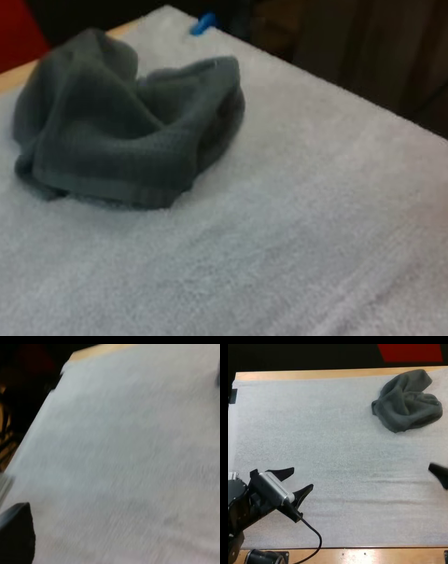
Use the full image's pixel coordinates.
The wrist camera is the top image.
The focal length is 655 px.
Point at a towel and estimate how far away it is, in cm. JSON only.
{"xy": [125, 126], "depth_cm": 58.9}
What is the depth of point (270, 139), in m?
0.645
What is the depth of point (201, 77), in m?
0.648
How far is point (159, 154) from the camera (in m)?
0.566
